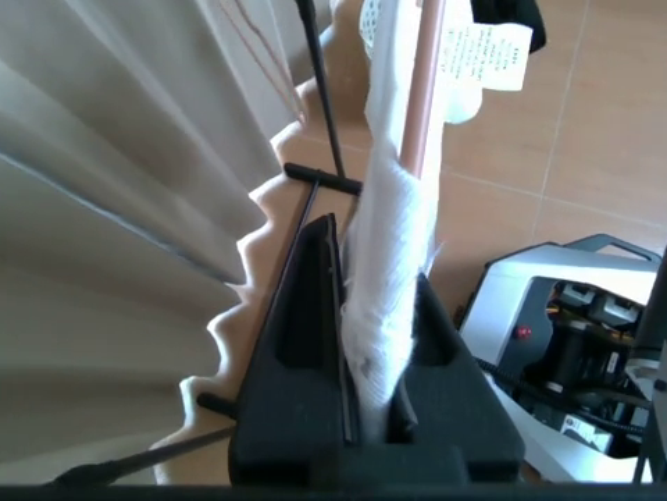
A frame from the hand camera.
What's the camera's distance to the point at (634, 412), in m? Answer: 0.961m
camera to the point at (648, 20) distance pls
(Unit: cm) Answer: 145.3cm
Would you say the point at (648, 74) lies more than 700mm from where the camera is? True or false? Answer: True
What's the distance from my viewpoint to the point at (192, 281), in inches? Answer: 42.1in
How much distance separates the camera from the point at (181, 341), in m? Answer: 1.138m
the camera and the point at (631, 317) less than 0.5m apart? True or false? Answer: False
